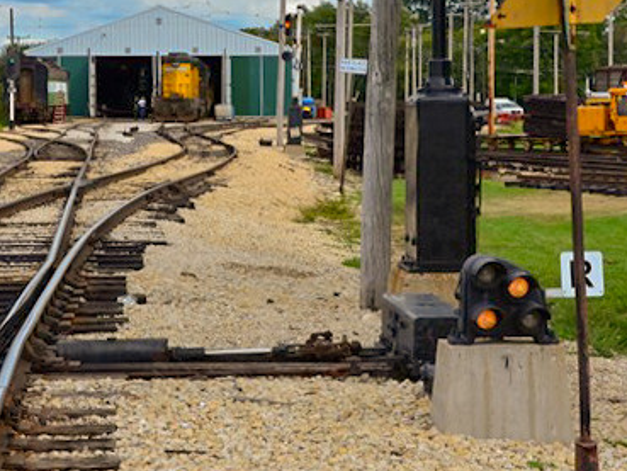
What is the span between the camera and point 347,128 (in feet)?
114

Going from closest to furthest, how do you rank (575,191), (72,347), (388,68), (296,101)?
(575,191) < (72,347) < (388,68) < (296,101)

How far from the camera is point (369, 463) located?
7086mm

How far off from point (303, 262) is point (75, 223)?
10.5 ft

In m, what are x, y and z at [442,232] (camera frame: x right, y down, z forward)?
(0.94, -0.03, 10.99)

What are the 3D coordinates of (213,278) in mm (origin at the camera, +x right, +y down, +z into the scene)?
(-963, 406, 14261)

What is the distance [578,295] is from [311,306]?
731cm

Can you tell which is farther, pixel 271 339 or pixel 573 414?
pixel 271 339

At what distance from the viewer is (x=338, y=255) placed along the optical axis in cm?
1849

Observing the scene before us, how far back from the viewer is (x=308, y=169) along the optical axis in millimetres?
36675

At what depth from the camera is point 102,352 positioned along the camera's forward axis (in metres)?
9.43

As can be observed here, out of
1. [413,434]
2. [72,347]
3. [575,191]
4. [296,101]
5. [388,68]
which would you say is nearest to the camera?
[575,191]

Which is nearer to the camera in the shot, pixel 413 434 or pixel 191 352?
pixel 413 434

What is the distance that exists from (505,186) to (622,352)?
20.5 m

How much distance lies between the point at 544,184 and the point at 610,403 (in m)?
23.2

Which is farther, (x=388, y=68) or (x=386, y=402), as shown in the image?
(x=388, y=68)

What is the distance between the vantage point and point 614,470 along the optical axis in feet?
24.0

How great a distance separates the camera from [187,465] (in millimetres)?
6908

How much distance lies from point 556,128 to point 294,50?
26.6ft

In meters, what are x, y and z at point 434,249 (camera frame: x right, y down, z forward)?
(0.88, 0.10, 11.03)

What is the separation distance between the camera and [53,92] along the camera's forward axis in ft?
226

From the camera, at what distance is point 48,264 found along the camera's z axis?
13199 mm

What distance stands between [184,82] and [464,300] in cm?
6107
